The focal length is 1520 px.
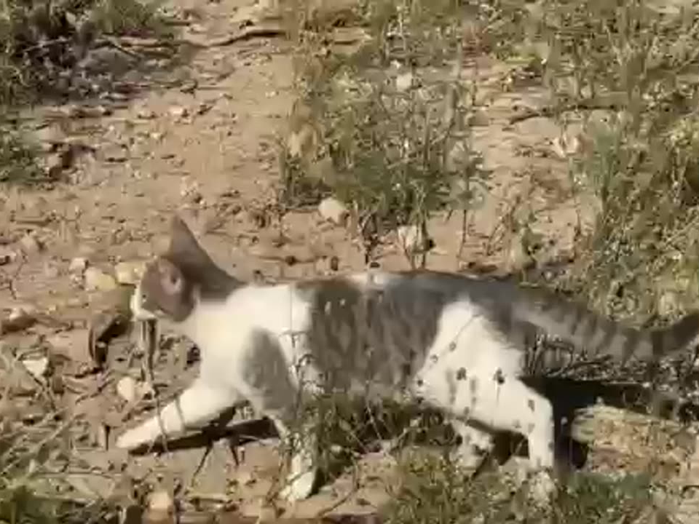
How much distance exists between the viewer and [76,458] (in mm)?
3081

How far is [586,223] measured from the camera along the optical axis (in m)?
3.84

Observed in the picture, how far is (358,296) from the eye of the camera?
2987 millimetres

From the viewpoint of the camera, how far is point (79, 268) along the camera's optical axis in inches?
146

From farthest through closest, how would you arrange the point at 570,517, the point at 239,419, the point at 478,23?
1. the point at 478,23
2. the point at 239,419
3. the point at 570,517

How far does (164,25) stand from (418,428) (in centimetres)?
232

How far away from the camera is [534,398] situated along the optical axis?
2879mm

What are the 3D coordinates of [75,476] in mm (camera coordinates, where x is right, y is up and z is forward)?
(-543, -425, 3011)

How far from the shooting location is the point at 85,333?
345 centimetres

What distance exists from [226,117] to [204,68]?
34 centimetres

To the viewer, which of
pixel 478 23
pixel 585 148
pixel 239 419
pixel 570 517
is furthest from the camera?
pixel 478 23

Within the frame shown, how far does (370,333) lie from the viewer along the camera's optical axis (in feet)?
9.74

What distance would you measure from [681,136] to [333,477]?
146 cm

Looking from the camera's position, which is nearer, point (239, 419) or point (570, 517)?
point (570, 517)

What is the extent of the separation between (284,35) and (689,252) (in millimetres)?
1771

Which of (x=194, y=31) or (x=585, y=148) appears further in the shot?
(x=194, y=31)

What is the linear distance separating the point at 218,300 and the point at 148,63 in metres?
1.88

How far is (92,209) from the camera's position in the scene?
397cm

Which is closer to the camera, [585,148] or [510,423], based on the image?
[510,423]

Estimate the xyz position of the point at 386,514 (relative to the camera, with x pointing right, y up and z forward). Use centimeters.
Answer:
(7, -47, 284)

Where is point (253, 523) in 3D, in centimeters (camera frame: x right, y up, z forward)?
(-18, -50, 290)

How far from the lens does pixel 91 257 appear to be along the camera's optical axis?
376 cm

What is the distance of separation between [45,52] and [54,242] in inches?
39.7
